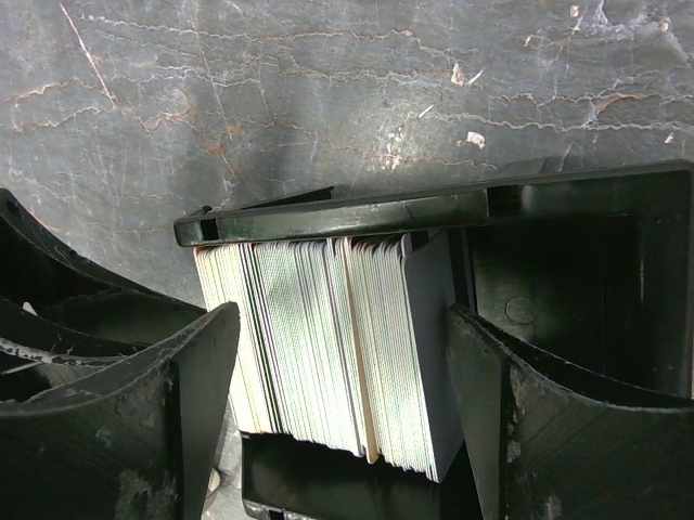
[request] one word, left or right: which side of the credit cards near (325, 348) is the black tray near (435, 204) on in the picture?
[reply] right
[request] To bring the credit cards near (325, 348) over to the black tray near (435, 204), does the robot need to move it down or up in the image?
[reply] up
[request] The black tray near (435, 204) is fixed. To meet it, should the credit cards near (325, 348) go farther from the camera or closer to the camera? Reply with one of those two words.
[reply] closer
